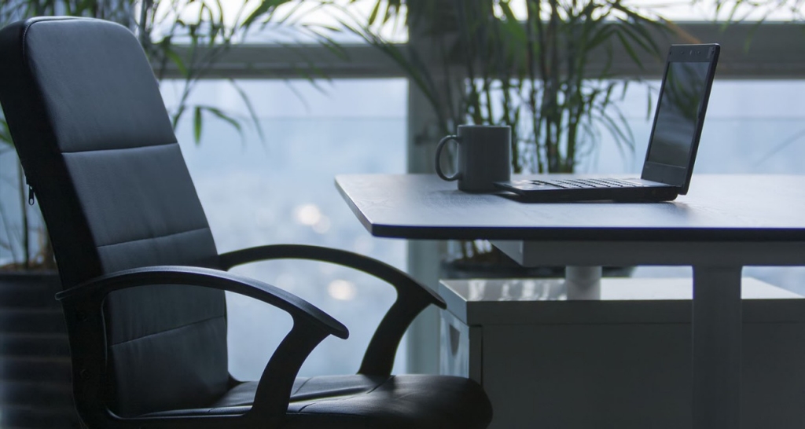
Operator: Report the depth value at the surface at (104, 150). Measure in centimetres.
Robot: 185.5 cm.
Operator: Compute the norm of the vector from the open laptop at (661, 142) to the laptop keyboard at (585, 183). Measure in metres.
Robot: ~0.138 m
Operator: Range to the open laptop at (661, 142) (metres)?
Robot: The camera is 1.933 m from the open laptop at (661, 142).
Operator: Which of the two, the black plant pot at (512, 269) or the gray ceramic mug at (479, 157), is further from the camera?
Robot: The black plant pot, by depth.
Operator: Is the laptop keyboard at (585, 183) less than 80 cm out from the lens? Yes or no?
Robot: no
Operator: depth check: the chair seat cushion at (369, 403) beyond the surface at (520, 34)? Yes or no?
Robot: no
